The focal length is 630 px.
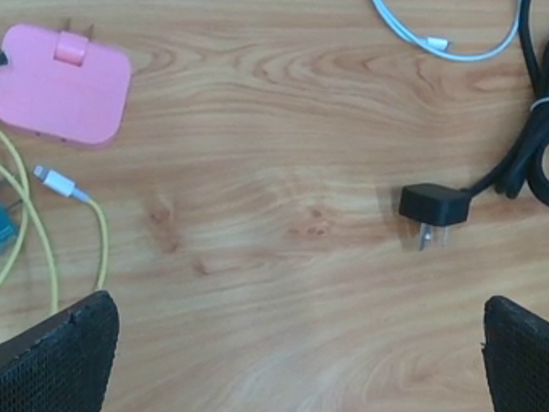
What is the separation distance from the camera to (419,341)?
37.8cm

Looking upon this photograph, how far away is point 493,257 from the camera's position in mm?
410

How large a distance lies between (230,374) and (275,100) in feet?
0.536

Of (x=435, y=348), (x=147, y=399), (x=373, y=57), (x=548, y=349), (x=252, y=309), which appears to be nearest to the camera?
(x=548, y=349)

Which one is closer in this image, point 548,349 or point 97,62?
point 548,349

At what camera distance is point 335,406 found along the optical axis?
1.154ft

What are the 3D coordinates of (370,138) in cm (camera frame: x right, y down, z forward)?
(6.1, -4.3, 40.2)

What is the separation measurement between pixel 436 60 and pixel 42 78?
0.256 m

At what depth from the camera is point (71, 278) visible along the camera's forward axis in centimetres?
32.5

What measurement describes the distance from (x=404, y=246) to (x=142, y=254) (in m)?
0.160

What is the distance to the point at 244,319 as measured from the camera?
0.348 m

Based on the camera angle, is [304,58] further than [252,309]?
Yes

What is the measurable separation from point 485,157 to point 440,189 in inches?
2.67

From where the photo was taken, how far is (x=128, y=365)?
323 mm

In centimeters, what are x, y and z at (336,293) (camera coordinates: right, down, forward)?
(3.7, 5.1, 36.9)

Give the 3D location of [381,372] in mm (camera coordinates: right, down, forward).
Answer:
(63, 98, 366)

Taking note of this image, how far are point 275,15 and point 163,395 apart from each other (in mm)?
238

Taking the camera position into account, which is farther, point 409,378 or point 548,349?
point 409,378

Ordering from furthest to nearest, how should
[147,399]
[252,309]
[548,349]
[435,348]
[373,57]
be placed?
1. [373,57]
2. [435,348]
3. [252,309]
4. [147,399]
5. [548,349]

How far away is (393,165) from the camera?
40.2 cm

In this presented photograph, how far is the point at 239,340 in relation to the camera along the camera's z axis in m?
0.344

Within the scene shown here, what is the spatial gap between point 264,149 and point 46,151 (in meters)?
0.121

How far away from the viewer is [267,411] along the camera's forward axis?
34.0 centimetres
